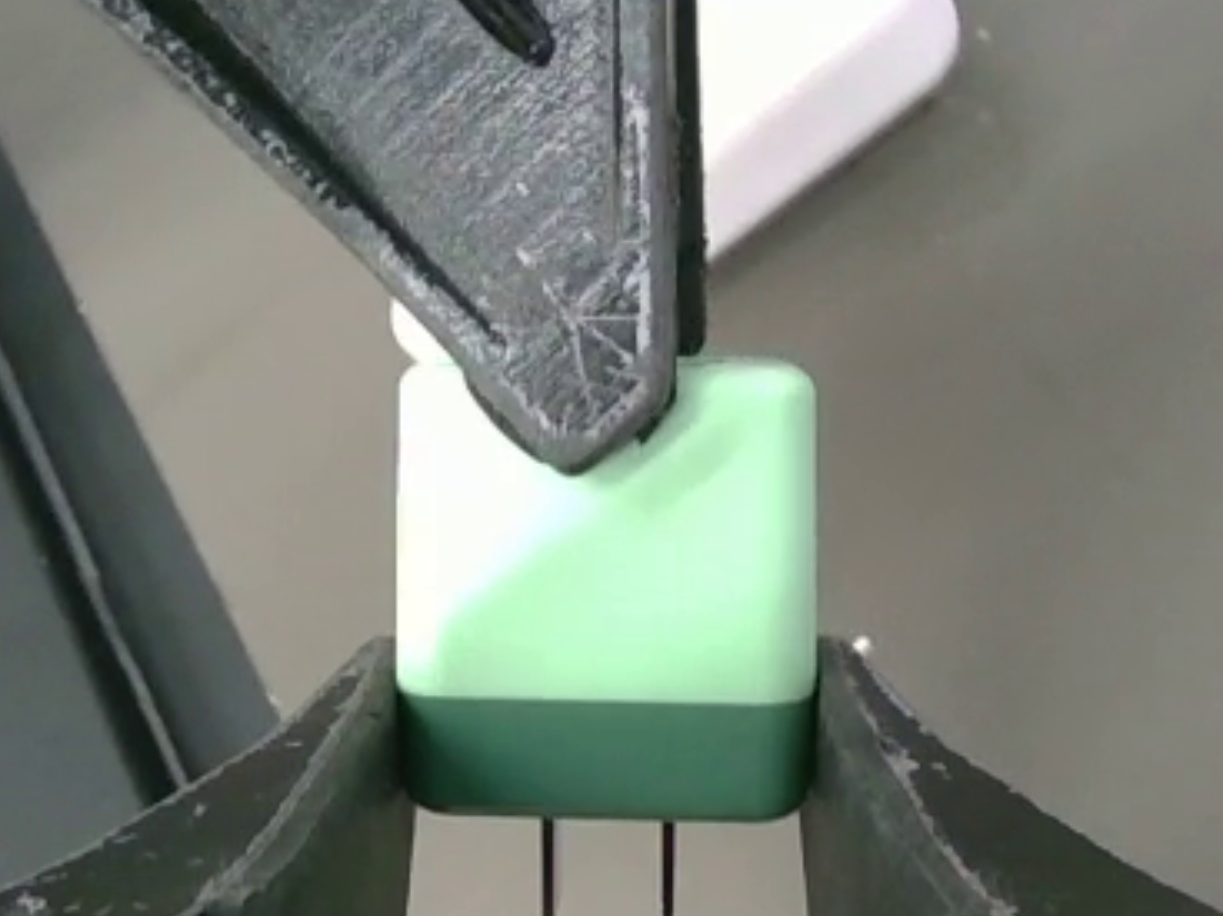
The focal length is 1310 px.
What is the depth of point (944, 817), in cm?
9.4
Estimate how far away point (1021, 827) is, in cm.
9.3
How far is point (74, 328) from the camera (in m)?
0.37
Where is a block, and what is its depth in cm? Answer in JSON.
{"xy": [608, 631], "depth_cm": 12.5}
